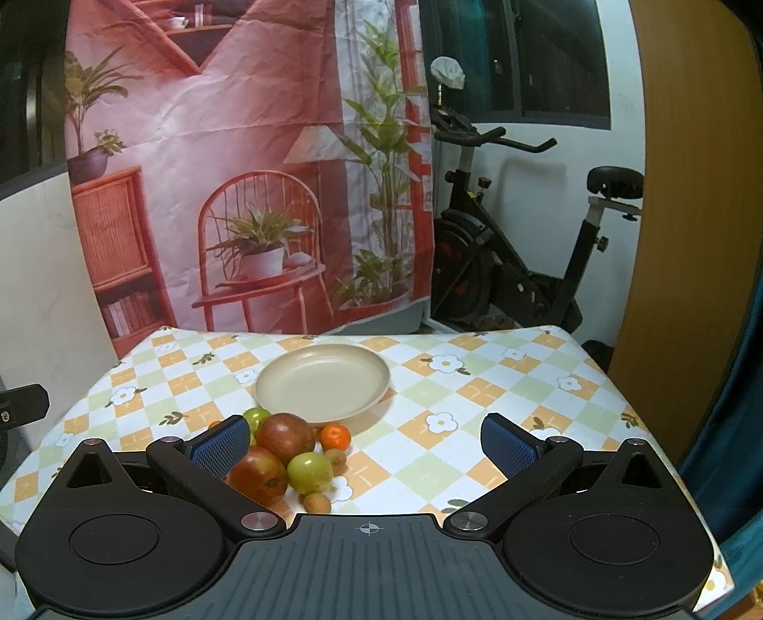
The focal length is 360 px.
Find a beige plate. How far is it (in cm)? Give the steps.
Pixel: (324, 384)
Edge pixels: (256, 398), (388, 368)
Apparent size = √((388 - 256)² + (398 - 368)²) = 135 px
Physical size ≈ 19.6 cm
Depth = focal length × physical size / apparent size = 360 × 19.6 / 135 = 52.3 cm
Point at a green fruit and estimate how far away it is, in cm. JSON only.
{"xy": [311, 474], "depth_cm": 33.1}
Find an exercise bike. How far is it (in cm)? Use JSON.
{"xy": [480, 270], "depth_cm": 137.9}
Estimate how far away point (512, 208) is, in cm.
144.9
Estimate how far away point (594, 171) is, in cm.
78.4
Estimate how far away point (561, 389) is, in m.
0.467
